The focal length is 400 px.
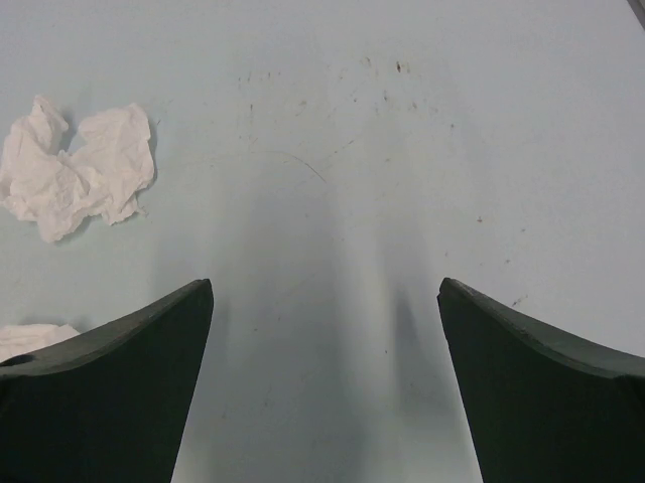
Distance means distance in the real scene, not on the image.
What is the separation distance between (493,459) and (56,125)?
300 millimetres

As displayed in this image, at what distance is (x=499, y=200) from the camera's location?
0.737 ft

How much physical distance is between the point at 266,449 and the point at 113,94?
0.26 meters

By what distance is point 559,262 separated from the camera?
0.21m

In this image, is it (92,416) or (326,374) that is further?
(326,374)

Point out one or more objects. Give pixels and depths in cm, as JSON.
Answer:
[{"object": "scrap", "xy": [76, 170], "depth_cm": 24.6}]

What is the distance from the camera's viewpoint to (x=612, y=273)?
20.2 cm

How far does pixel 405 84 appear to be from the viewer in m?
0.27

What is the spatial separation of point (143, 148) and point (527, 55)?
26.7 cm

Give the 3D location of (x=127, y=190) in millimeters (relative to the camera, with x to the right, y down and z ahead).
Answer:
(-122, -33, 239)

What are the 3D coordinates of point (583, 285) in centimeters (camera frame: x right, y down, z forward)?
(13.1, 2.1, 20.0)

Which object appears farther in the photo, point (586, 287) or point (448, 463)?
point (586, 287)

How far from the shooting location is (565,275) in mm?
203

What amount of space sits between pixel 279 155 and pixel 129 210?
97mm

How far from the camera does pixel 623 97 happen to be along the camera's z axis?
0.25 metres

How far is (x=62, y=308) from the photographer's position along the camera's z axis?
21.6 cm

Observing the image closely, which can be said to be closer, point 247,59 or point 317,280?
point 317,280

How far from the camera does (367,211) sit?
228 mm
